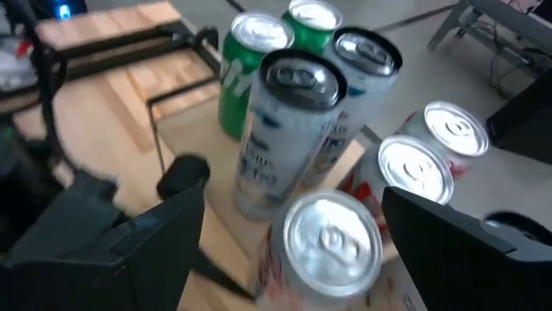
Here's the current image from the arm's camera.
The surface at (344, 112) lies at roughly 206 millimetres from the camera.
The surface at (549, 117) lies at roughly 1680 millimetres from the camera.
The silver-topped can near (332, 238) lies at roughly 148 millimetres from the camera.
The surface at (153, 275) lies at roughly 69 millimetres from the camera.
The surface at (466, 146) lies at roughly 213 millimetres from the camera.
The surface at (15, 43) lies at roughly 476 millimetres from the camera.
